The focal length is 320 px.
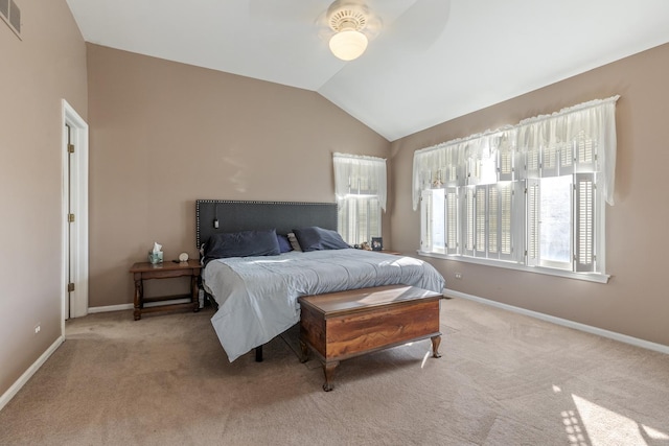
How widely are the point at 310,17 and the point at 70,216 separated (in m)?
3.47

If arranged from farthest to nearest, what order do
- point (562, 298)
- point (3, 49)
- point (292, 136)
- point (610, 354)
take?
1. point (292, 136)
2. point (562, 298)
3. point (610, 354)
4. point (3, 49)

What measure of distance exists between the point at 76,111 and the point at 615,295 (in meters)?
5.72

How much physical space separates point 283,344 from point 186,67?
378 centimetres

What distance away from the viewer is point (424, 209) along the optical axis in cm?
527

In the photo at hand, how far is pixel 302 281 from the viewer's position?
2668mm

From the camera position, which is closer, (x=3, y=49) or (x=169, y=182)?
(x=3, y=49)

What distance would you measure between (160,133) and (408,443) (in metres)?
4.30

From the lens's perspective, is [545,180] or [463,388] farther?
[545,180]

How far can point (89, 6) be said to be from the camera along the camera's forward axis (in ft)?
10.7

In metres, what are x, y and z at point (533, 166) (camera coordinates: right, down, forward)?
(2.29, -0.65, 3.72)

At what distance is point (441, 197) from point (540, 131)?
168cm

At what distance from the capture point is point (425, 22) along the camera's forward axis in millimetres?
3350

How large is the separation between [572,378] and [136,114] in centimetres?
519

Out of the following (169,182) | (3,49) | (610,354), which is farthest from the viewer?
(169,182)

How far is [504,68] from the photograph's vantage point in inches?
142

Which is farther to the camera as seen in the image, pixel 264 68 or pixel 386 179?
pixel 386 179

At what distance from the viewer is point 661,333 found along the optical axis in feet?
9.16

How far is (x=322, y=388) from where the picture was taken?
2.22 metres

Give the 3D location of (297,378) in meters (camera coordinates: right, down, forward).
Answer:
(-0.27, 1.13, 2.35)

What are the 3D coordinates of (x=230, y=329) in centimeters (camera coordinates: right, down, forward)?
(-76, 78, 236)

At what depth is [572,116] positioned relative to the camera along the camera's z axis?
3.33 m

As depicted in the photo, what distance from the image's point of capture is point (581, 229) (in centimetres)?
332
